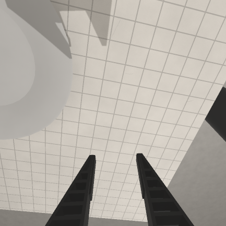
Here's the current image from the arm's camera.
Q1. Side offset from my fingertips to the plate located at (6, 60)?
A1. Left: 143 mm.

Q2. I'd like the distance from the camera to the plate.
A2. Around 211 mm.

